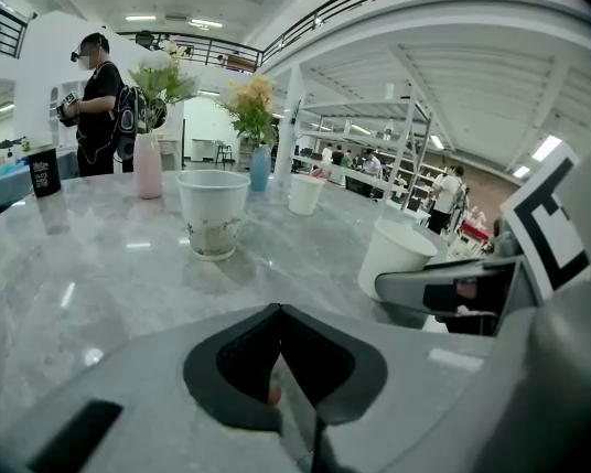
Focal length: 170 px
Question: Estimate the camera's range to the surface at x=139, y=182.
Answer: 231 millimeters, roughly.

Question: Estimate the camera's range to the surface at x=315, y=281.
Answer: 184 millimeters, roughly.

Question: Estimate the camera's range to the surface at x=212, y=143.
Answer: 4031 millimeters, roughly.

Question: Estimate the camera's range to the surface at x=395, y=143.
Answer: 1337 millimeters, roughly.

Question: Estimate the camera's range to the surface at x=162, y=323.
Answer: 98 millimeters, roughly.

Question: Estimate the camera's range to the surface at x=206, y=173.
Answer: 169 millimeters, roughly.

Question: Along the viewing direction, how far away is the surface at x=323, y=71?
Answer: I'd say 2400 millimeters.

